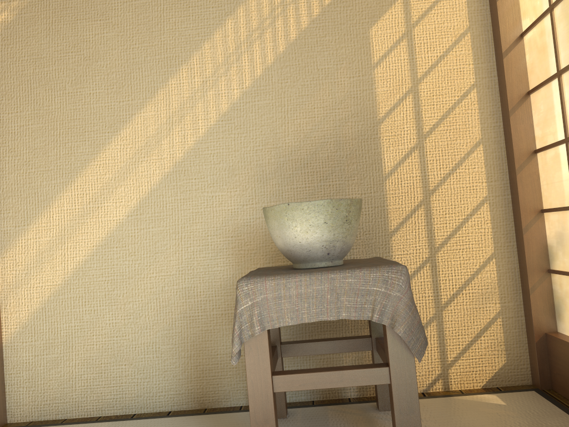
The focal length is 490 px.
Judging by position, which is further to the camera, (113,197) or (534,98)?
(113,197)

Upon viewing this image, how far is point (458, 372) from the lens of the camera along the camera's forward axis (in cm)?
212

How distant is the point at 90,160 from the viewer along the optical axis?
2.24 m

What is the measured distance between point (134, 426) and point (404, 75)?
6.15ft

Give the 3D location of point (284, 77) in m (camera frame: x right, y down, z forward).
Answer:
(0.00, -0.61, 2.22)

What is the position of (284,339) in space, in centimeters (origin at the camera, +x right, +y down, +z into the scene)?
(0, 55, 216)

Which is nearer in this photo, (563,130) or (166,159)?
(563,130)

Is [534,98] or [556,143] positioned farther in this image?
[534,98]

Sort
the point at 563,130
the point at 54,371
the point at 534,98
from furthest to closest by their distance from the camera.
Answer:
the point at 54,371 > the point at 534,98 > the point at 563,130

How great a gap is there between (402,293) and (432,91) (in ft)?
3.56

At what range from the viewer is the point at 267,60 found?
2.22m

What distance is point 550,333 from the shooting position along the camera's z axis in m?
2.00

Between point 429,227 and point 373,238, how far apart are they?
0.25 meters

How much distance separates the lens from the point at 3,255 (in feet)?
7.37

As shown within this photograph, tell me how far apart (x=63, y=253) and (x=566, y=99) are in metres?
2.16

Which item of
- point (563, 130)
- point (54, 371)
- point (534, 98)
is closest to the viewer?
point (563, 130)

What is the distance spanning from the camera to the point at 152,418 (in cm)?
207

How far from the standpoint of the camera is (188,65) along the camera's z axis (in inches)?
88.2

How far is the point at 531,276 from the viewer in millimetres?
2046

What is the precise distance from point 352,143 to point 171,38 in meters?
0.95

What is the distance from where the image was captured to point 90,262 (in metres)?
2.22

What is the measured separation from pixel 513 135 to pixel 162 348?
177 cm

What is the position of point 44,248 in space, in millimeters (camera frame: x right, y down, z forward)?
(-1088, 158, 2236)
